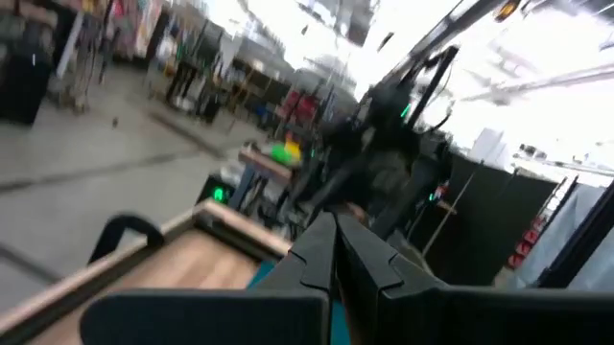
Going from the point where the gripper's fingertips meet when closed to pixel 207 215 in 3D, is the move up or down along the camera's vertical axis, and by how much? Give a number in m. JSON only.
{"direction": "down", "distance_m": 0.076}

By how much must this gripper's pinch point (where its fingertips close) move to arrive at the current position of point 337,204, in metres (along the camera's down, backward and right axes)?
(0.016, -0.263, 0.024)

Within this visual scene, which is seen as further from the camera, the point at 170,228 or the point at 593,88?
the point at 593,88

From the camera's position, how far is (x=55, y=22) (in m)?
3.245

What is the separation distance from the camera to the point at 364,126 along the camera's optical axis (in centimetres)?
42.1

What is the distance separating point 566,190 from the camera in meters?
2.805

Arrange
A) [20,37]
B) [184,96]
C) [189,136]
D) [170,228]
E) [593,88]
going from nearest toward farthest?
[170,228], [20,37], [593,88], [189,136], [184,96]

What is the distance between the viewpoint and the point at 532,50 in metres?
3.326

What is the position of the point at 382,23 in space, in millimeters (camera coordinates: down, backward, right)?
(-2213, -4505, 1070)

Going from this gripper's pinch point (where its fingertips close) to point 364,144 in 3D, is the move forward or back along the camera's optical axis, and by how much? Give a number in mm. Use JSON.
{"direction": "forward", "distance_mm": 308}

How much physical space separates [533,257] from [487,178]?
143.1 centimetres

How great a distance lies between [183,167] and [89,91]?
6.952ft

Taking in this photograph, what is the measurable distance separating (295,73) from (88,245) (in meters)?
4.214

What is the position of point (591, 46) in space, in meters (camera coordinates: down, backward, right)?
(-1.183, -2.830, 2.597)

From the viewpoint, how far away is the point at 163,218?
7.833 ft

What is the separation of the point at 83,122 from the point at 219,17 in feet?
9.887

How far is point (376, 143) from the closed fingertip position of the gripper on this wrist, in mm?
330

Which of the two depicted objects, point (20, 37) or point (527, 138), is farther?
point (527, 138)

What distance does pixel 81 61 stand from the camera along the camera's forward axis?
412.5cm

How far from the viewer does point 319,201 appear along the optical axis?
365 millimetres

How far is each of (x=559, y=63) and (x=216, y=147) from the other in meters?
4.604

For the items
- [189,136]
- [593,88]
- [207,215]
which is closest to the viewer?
[207,215]

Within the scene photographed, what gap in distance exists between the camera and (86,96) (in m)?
4.067

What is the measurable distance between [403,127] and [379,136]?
0.040 m

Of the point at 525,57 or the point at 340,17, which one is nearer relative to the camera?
the point at 525,57

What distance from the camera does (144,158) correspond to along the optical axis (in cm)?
321.1

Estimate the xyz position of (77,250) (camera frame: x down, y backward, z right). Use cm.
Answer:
(40.6, -165.1, -124.4)
